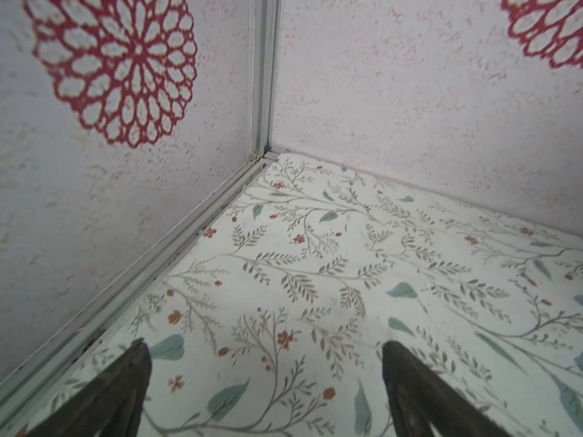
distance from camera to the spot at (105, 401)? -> About 0.06 metres.
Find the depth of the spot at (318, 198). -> Depth: 0.36 metres.
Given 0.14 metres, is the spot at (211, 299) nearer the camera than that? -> no
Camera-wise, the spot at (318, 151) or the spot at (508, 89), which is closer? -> Pretty sure it's the spot at (508, 89).
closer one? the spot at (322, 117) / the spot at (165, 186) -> That would be the spot at (165, 186).
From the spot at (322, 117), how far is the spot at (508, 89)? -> approx 0.25 metres
